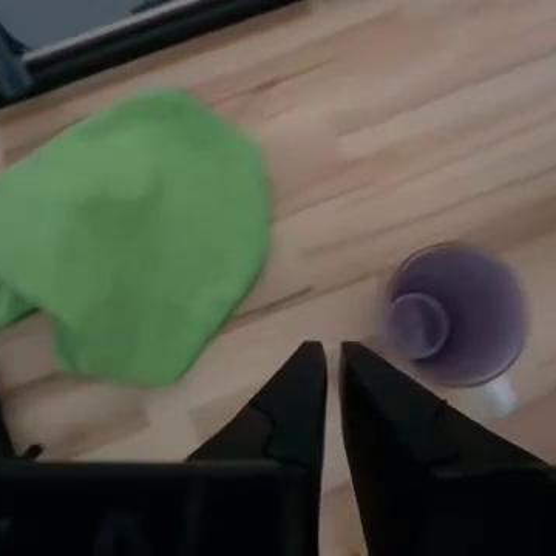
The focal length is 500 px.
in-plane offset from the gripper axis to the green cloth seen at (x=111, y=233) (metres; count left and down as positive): (0.145, 0.039)
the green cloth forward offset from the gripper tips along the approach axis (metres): 0.271
